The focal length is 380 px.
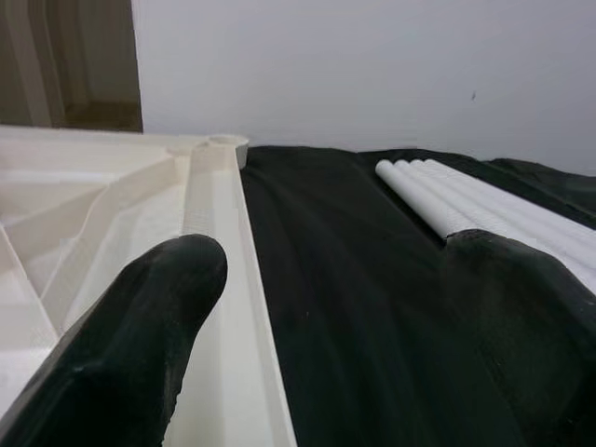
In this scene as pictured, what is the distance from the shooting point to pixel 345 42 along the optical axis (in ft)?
1.89

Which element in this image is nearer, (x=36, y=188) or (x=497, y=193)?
(x=36, y=188)

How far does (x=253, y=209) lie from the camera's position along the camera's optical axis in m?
0.41

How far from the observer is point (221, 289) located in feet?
0.33

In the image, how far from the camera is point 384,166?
0.56 meters

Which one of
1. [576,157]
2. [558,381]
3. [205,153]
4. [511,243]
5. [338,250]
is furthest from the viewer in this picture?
[576,157]

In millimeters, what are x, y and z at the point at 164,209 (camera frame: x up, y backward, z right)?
(12, -368, -134)

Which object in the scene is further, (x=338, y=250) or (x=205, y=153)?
(x=205, y=153)

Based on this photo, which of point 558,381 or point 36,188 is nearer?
point 558,381

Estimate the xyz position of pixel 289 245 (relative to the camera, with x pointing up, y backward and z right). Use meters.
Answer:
(-0.022, -0.340, -0.012)

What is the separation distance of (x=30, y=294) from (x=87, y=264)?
1.80 inches

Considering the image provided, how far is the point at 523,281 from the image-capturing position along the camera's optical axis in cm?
7.2

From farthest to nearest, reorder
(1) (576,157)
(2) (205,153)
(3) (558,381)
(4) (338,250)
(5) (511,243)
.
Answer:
(1) (576,157), (2) (205,153), (4) (338,250), (5) (511,243), (3) (558,381)

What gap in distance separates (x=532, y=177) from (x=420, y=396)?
1.952 ft

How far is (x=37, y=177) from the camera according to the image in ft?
1.33

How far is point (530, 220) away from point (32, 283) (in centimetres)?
45.3

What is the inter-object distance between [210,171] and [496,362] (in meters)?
0.40

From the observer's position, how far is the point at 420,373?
212mm

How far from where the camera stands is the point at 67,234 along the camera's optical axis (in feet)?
0.99

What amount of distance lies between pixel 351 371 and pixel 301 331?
41 millimetres

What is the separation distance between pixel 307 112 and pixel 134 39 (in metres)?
0.26

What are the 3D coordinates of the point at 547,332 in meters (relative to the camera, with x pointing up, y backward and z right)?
(-0.019, -0.066, 0.042)

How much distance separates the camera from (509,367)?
0.247 feet
